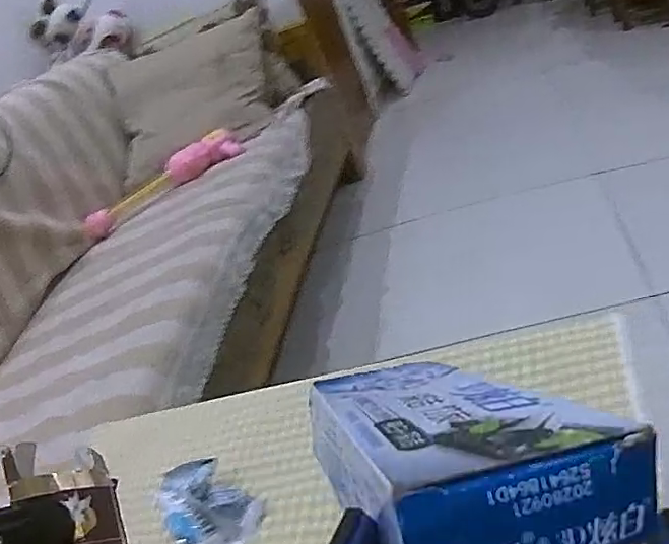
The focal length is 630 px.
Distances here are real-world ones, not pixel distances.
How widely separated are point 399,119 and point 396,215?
93.8cm

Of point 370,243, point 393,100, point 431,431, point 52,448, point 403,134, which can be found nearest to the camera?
point 431,431

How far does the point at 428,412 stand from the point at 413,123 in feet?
7.928

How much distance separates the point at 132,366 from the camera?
836mm

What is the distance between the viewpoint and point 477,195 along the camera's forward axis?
1.693 meters

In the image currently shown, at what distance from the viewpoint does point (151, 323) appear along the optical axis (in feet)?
3.044

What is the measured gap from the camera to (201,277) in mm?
1012

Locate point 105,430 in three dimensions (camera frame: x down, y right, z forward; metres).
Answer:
(0.154, -0.252, 0.622)

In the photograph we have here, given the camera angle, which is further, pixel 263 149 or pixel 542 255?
pixel 263 149

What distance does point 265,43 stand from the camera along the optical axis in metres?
1.806

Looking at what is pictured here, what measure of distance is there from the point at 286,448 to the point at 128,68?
1.659m

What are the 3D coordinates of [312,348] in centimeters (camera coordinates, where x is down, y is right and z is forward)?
(16.8, -5.1, 140.0)

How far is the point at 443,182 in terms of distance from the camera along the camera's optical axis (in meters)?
1.864

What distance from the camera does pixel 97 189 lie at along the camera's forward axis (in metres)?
1.605

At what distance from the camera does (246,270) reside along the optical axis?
1.113 meters

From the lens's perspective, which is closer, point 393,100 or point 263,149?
point 263,149

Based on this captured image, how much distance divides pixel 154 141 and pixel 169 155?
8.0 cm

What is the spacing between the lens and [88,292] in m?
1.210

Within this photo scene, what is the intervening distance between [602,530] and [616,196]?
1.480 m

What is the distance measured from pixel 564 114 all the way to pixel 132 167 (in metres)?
1.383

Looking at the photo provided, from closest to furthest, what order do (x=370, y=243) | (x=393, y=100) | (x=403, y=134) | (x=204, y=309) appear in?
(x=204, y=309) → (x=370, y=243) → (x=403, y=134) → (x=393, y=100)

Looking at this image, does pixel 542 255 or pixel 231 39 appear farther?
pixel 231 39

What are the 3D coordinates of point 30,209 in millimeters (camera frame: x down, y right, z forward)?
(-167, -728, 1355)
